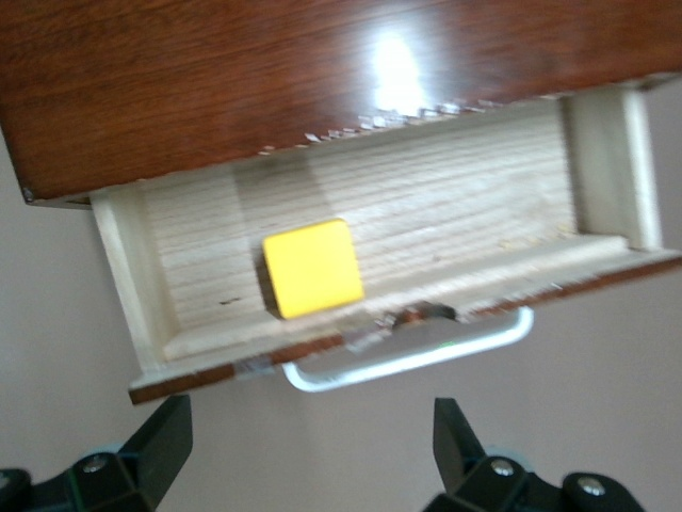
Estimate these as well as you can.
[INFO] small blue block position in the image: not found
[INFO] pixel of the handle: (428, 357)
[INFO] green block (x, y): not in the image
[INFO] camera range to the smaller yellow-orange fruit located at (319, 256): not in the image
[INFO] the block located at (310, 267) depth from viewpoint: 9.2 inches
